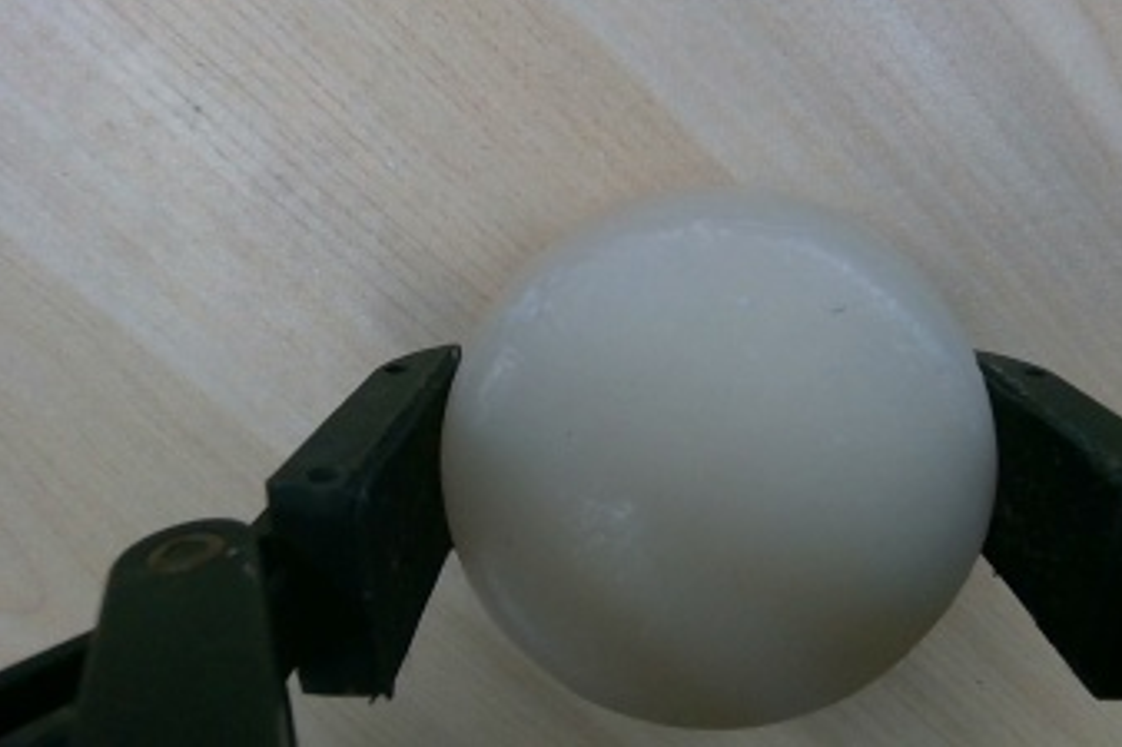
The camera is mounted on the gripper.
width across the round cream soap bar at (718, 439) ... 62 millimetres.
